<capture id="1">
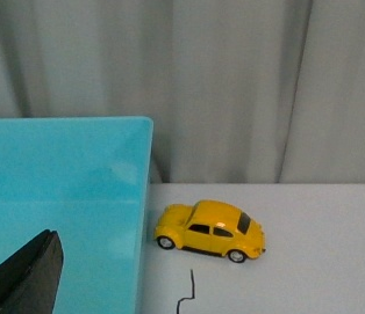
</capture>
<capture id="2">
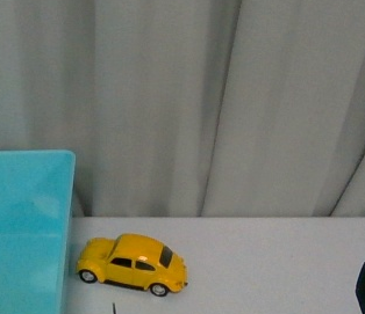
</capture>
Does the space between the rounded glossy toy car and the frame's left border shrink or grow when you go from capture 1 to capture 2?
shrink
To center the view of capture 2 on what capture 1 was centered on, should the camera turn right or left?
left
